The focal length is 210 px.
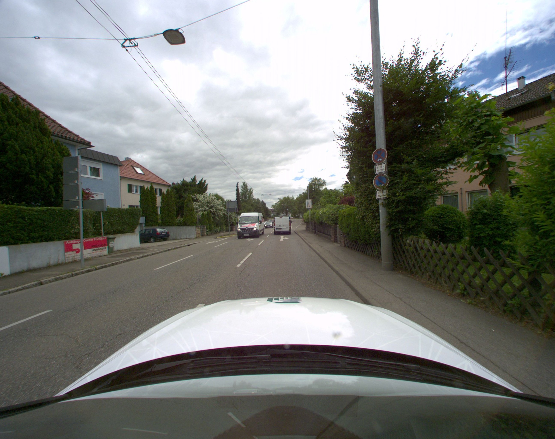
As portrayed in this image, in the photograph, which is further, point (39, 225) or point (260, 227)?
point (260, 227)

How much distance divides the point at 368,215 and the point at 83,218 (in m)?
12.2

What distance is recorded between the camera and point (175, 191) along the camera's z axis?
110ft

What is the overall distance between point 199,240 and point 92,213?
952 cm

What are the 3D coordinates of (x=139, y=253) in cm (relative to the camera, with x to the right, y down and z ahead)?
(-751, 184, 1098)

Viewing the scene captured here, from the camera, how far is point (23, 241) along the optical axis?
7364mm

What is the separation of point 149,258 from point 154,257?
0.91 feet

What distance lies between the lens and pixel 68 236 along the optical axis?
29.4 feet

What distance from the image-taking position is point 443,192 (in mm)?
4493

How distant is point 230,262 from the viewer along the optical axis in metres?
7.58

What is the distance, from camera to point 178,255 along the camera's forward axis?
380 inches

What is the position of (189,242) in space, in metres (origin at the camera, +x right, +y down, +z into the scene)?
(-7.50, 1.92, 16.89)

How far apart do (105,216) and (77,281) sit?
6950 mm

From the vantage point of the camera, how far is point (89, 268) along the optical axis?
25.1 ft

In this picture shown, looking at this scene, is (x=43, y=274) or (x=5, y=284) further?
(x=43, y=274)

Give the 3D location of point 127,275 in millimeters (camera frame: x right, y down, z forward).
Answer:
(-4699, 1711, 6351)

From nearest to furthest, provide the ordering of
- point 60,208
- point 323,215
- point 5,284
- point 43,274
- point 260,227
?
point 5,284 < point 43,274 < point 60,208 < point 323,215 < point 260,227

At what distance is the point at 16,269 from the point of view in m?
6.96

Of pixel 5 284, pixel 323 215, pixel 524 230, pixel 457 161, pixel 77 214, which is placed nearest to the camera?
pixel 524 230

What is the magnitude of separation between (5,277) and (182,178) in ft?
104

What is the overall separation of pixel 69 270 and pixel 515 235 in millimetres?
11409

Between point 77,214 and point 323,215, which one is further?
point 323,215

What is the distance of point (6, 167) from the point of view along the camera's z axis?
8061mm
